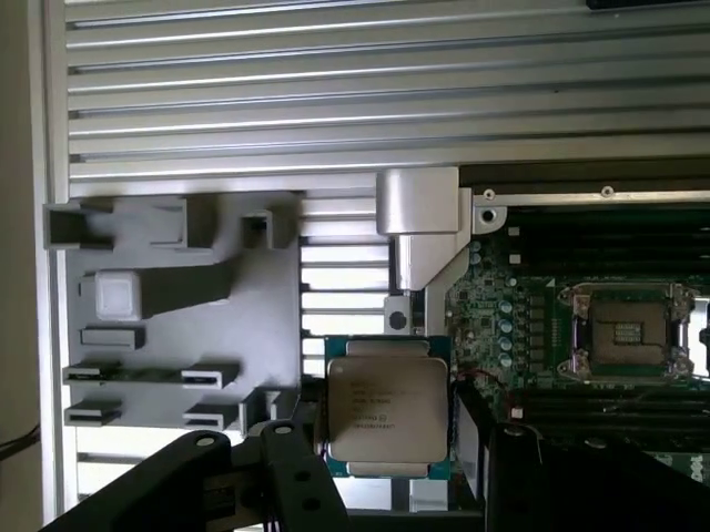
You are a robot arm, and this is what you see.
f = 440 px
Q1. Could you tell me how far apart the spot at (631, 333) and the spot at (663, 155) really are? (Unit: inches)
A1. About 5.7 inches apart.

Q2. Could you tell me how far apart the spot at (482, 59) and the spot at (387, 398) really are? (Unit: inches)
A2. About 12.5 inches apart.

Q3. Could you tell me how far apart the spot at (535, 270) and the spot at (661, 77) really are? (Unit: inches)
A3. About 7.4 inches apart.

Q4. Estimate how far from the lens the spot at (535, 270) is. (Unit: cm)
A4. Looks like 33.4 centimetres.

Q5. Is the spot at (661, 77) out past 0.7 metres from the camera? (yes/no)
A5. no

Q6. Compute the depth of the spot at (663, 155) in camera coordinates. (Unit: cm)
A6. 34.4 centimetres from the camera.

